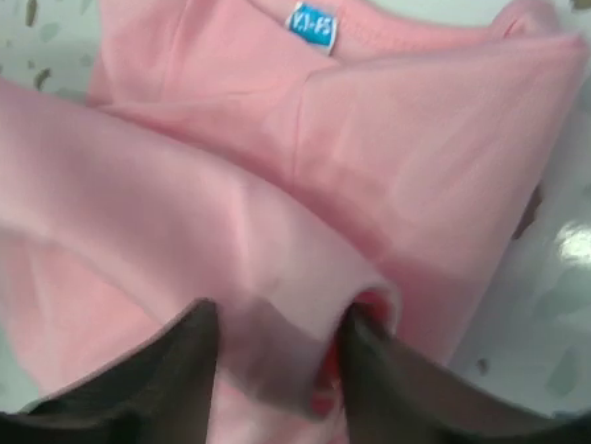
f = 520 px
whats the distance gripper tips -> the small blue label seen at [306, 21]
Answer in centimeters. Around 11.6 cm to the small blue label seen at [306, 21].
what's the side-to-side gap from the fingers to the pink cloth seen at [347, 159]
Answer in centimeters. 2.4 cm right, roughly.
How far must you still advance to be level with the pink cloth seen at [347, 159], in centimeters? Roughly 5.3 cm ahead of the tips.
